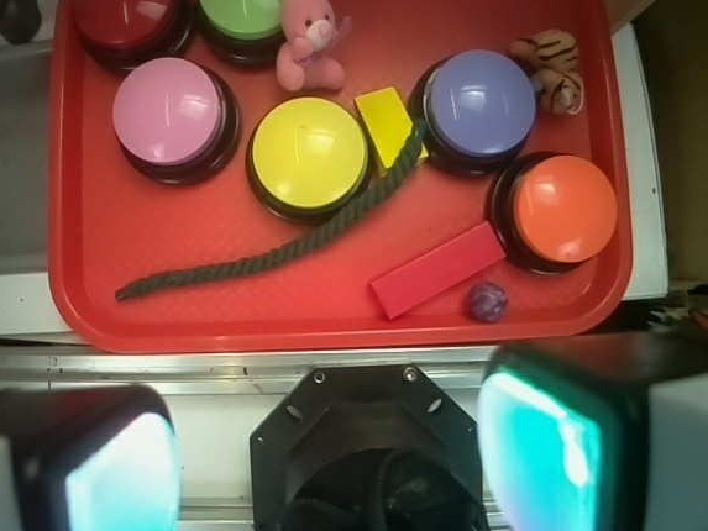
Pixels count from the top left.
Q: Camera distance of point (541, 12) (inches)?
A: 12.2 in or so.
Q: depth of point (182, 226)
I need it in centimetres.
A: It's 28.3 cm away.
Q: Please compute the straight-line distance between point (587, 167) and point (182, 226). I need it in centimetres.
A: 28.6 cm or so.
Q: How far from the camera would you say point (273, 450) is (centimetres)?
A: Looks like 26.5 cm.
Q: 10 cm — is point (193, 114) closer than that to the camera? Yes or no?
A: no
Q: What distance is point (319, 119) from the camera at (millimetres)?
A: Around 256 mm.
